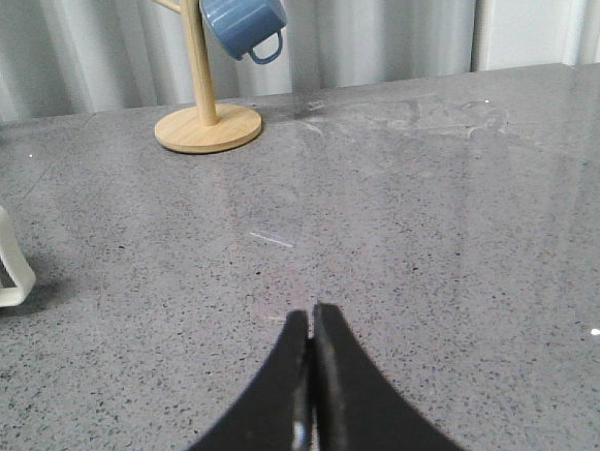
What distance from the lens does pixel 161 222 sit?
44.1 cm

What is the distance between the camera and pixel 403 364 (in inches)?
11.13

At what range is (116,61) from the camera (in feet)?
2.311

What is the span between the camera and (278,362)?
90mm

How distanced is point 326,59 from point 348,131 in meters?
0.194

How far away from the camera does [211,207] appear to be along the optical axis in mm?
456

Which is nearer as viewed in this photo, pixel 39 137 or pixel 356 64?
pixel 39 137

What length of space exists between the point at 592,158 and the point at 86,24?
626mm

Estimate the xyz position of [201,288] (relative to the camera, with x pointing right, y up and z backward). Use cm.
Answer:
(-6.9, -4.4, -35.8)

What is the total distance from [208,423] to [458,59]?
64.1cm

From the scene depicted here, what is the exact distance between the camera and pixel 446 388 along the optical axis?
267mm

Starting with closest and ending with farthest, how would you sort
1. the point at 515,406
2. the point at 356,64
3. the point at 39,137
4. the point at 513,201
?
the point at 515,406 → the point at 513,201 → the point at 39,137 → the point at 356,64

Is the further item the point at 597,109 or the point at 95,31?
the point at 95,31

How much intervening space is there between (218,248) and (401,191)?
0.554ft

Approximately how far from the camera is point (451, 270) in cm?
34.7

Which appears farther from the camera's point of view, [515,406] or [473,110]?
[473,110]

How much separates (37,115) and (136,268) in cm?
46.5

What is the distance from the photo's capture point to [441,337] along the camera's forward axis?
0.973ft

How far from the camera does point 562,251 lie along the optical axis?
1.158 ft

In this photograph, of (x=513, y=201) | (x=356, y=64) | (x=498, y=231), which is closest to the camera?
(x=498, y=231)

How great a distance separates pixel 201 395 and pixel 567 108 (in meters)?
0.523

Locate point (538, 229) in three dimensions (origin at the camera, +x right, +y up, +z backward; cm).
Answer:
(18.0, -0.3, -37.9)

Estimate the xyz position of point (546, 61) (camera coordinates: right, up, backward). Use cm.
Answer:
(35.9, 23.8, -72.3)
